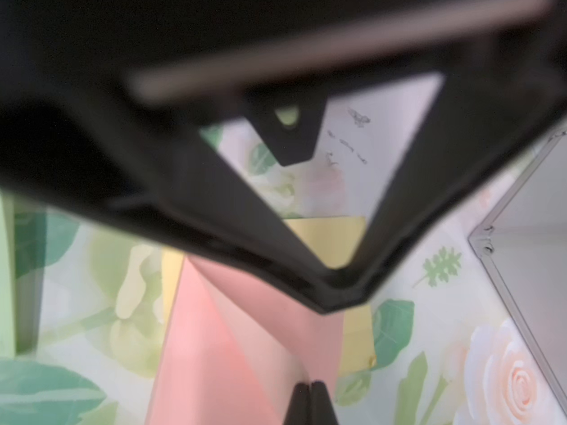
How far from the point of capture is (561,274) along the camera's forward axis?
6.56 inches

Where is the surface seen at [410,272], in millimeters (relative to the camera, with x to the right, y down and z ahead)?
(80, 35, 182)

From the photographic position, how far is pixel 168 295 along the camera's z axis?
0.452 ft

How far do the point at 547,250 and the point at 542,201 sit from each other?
2.8cm

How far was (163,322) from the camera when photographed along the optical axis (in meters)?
0.136

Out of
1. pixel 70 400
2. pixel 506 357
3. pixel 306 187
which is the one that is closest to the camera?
pixel 70 400

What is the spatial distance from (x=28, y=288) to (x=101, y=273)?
0.024 meters

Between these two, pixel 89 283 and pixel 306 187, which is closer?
pixel 89 283

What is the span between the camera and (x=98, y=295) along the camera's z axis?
130 millimetres

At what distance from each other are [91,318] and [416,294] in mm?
169

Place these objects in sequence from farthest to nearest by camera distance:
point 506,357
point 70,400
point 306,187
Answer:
point 506,357 > point 306,187 > point 70,400

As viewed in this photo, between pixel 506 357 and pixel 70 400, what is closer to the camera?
pixel 70 400

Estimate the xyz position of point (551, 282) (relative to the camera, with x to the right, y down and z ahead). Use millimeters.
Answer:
(169, 41, 174)

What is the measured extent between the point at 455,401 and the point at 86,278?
0.216 m

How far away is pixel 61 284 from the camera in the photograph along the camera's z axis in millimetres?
126

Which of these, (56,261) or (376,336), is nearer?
(56,261)

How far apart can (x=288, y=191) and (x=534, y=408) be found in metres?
0.241

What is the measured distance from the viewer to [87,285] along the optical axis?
0.423 feet

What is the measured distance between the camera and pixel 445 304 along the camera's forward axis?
0.189 m

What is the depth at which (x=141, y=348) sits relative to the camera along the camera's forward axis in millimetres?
132

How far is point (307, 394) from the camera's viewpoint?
8.5 centimetres

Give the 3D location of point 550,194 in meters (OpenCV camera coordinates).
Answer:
(0.163, -0.010, 0.170)
